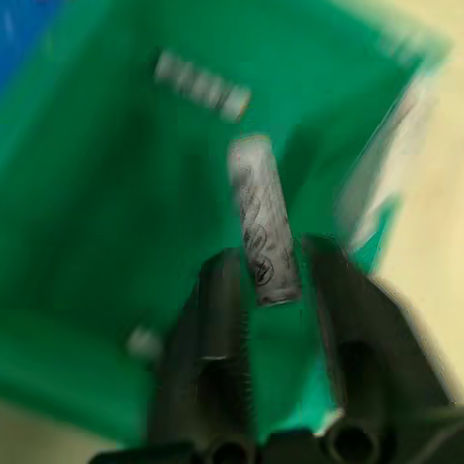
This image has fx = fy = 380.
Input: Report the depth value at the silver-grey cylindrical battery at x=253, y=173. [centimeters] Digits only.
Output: 11.8
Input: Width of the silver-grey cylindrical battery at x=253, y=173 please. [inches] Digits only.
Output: 0.5
